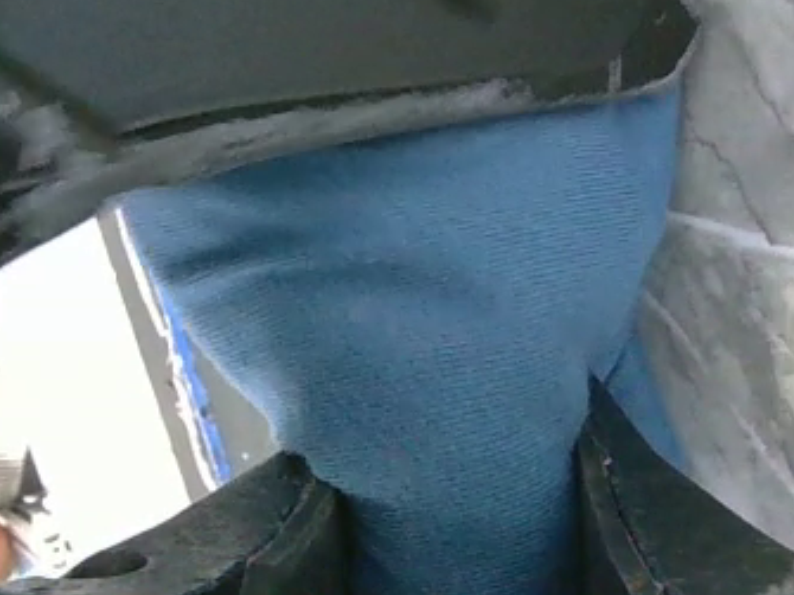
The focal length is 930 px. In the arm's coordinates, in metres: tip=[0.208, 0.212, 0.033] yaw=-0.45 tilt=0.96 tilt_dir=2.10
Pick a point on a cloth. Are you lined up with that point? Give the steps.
Cloth: at (418, 297)
Spot straight below the gripper: (591, 350)
Offset right in the image: about 0.030 m, after correcting for the viewing angle (in raw pixels, the point is left of the landing spot)
Offset up in the image: about 0.036 m
Image right, in the arm's axes = (cos(yaw), sin(yaw)) = (cos(-0.45), sin(-0.45)) = (0.900, -0.435)
Image up, in the arm's axes = (-sin(yaw), cos(yaw)) = (0.435, 0.900)
Move = offset right * image right + offset up * image up = 0.030 * (0.900, -0.435) + 0.036 * (0.435, 0.900) = (0.043, 0.019) m
New position = tip + move = (0.208, 0.212) + (0.043, 0.019) = (0.251, 0.231) m
Length of the move = sqrt(0.043^2 + 0.019^2) = 0.047 m
Lined up (within 0.02 m)? 0.047 >= 0.02, so no
